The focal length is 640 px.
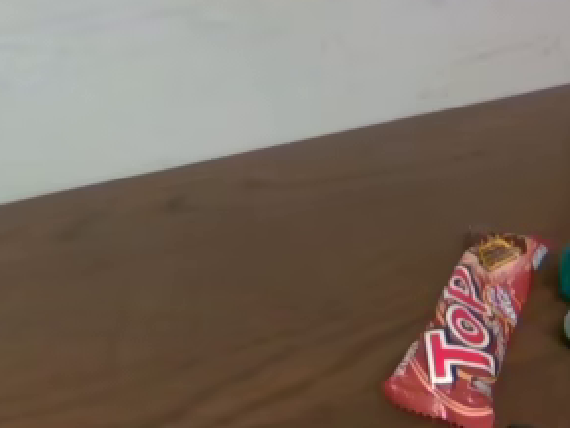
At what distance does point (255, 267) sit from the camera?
0.453m

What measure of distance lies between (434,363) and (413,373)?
0.011 meters

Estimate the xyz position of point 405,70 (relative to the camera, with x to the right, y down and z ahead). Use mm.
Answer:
(110, -137, 658)

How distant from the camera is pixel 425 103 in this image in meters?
0.681

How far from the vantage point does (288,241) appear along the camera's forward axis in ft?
1.576

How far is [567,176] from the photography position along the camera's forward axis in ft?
1.772

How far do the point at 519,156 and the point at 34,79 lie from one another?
41.6cm

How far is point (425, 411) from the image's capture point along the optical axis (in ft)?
1.042

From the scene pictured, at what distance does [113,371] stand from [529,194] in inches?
13.21

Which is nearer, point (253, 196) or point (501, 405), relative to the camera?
point (501, 405)

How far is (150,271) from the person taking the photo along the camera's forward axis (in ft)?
1.493

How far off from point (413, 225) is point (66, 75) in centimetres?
31.6

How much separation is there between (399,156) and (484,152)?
0.068 meters

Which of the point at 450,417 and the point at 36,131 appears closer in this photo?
the point at 450,417

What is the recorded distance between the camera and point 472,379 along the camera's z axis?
32.2cm

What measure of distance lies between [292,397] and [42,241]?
27.5 centimetres

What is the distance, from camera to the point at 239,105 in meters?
0.616

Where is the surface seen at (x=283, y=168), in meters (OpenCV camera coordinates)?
(-0.005, -0.041, 0.596)

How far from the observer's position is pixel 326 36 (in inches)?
24.28

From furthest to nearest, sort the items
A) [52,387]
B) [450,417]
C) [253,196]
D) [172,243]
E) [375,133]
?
[375,133] → [253,196] → [172,243] → [52,387] → [450,417]

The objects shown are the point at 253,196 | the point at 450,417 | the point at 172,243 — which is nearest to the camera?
the point at 450,417

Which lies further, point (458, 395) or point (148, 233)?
point (148, 233)

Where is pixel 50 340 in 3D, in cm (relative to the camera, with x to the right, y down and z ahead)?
(-15.1, 8.1, 38.9)
